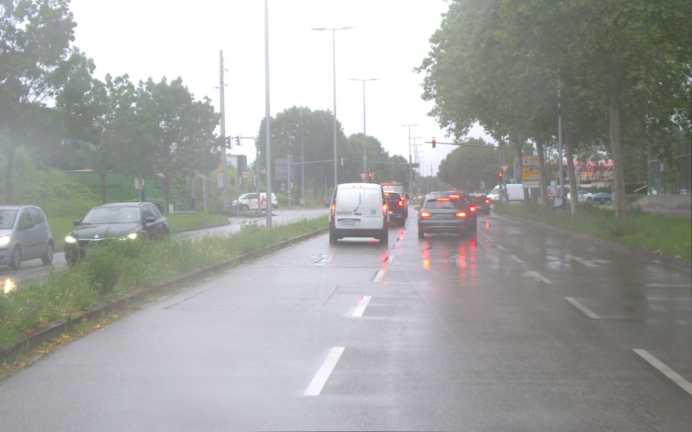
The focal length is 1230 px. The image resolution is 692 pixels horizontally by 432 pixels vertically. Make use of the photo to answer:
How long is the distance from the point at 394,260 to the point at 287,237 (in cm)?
388

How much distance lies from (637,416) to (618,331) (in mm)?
5443

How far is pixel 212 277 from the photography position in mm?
21568

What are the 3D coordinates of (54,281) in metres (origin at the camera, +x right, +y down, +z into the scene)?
(-3.44, 0.83, 14.72)

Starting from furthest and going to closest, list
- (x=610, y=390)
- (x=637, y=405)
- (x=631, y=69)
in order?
(x=631, y=69) → (x=610, y=390) → (x=637, y=405)

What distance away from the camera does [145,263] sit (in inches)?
693

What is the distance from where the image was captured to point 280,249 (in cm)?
3030

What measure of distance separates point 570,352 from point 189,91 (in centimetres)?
6571

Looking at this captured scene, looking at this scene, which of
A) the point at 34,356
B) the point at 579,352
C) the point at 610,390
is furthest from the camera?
the point at 579,352

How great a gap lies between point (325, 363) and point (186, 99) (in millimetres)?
66229

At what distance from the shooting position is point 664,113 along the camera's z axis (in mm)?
41472

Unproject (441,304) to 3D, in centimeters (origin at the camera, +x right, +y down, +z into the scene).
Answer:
(138, 130, 1749)

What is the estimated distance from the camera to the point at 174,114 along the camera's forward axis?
76.1 m

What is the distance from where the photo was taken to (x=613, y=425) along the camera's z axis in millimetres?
8397

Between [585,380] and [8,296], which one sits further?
[8,296]

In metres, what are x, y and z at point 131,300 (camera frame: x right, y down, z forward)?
(-2.74, 1.15, 15.97)

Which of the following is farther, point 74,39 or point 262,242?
point 74,39

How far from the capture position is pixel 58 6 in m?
47.4

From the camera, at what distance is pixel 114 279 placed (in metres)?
15.9

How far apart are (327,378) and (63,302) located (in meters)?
4.74

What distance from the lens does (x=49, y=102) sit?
152ft

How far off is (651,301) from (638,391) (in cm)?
825

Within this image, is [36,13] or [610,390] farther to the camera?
[36,13]
